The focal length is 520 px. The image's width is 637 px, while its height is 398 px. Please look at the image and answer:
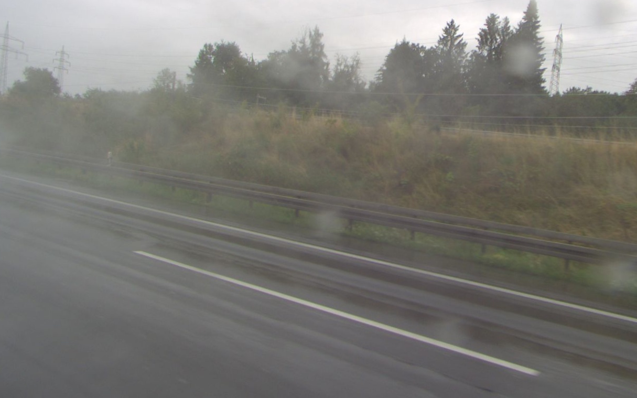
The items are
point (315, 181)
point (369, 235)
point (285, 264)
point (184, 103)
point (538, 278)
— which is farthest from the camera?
point (184, 103)

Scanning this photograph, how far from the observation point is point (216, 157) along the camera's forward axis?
23833 mm

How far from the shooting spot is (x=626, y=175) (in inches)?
615

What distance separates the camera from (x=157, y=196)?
62.4 feet

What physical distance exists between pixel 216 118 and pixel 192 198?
1138 centimetres

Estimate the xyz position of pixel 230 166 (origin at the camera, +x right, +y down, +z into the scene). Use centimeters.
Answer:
(-383, -140, 2362)

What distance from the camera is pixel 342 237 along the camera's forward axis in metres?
14.0

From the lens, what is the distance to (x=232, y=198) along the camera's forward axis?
1787cm

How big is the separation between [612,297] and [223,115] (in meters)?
24.7

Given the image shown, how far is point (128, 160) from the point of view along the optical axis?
72.3ft

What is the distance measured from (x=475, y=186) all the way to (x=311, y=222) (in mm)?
6188

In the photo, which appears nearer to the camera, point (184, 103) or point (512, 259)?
point (512, 259)

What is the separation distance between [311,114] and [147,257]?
59.0 feet

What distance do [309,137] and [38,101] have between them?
87.3 ft

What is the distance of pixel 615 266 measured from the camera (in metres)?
9.99

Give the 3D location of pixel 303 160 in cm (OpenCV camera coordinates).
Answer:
(-60, -160, 2235)

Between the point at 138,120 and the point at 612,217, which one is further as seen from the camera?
the point at 138,120

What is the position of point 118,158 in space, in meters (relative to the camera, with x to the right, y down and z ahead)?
(-9.67, -1.94, 26.91)

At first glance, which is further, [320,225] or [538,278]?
[320,225]

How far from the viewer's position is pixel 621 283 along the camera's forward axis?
32.1 feet

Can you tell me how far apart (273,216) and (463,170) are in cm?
731

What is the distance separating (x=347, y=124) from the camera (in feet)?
76.3

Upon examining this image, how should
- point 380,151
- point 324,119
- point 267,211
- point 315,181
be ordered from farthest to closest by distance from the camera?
point 324,119 > point 380,151 > point 315,181 > point 267,211
